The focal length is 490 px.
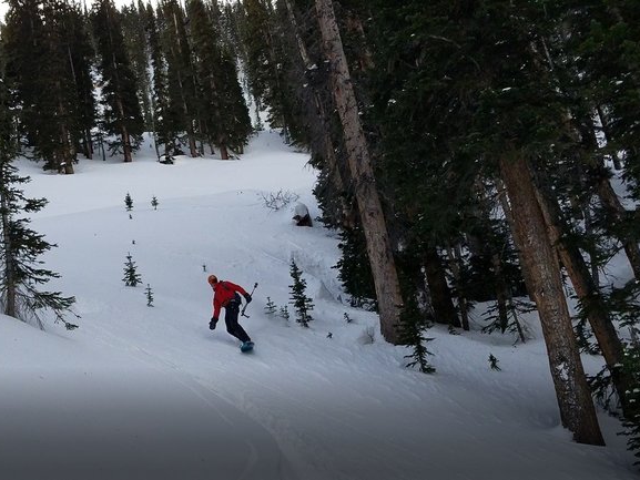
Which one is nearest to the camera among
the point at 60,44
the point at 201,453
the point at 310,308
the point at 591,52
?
the point at 201,453

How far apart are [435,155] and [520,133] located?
1.88 metres

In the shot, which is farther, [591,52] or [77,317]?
[77,317]

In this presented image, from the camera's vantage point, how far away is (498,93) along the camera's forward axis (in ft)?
23.9

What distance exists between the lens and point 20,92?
41540 millimetres

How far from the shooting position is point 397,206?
1231cm

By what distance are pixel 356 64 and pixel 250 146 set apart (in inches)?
1522

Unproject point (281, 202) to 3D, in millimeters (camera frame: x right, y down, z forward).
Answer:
(-2112, -2093, 27187)

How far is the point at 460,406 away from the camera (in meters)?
8.55

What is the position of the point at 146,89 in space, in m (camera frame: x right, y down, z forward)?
(-23.59, -20.68, 68.08)

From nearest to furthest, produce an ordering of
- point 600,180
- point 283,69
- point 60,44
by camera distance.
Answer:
1. point 600,180
2. point 283,69
3. point 60,44

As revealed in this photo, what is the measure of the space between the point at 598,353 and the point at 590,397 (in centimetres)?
739

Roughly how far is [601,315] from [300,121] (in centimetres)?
1082

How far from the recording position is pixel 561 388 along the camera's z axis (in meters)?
7.73

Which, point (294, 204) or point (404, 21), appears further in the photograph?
point (294, 204)

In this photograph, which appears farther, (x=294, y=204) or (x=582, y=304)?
(x=294, y=204)

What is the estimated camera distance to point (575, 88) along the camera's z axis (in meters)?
7.48

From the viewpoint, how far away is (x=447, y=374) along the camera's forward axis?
34.9 feet

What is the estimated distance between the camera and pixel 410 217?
14.1 m

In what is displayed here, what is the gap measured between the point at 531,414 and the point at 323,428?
485 cm

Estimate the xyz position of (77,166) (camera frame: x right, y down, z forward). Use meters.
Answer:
(-19.24, -5.83, 39.76)

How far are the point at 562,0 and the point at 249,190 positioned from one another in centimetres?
2490

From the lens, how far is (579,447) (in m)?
7.17
